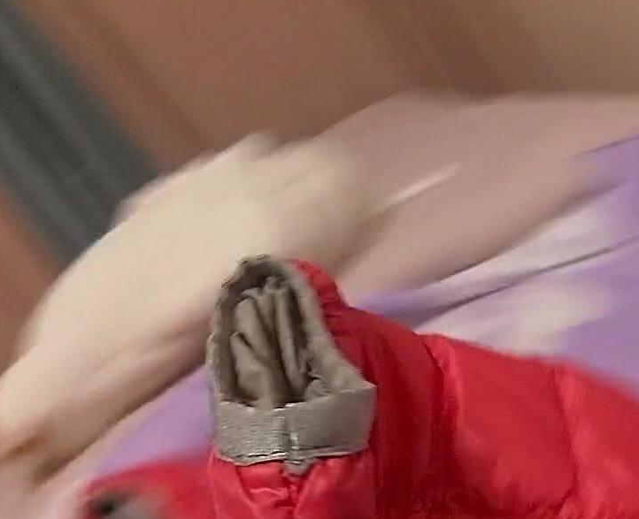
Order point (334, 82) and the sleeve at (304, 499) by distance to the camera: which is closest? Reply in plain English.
Between point (334, 82) and the sleeve at (304, 499), the one closer to the camera is the sleeve at (304, 499).
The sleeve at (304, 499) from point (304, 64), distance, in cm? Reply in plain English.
The distance separating the sleeve at (304, 499) and point (304, 64) is roughly 127.6 cm.
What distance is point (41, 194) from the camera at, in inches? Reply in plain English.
Point (41, 194) has a depth from the camera of 45.9 in.
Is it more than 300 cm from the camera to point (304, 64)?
No
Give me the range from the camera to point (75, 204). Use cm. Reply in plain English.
Point (75, 204) is at a depth of 119.0 cm.
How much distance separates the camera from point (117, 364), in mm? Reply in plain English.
The distance from the camera to point (117, 364) is 557 mm.
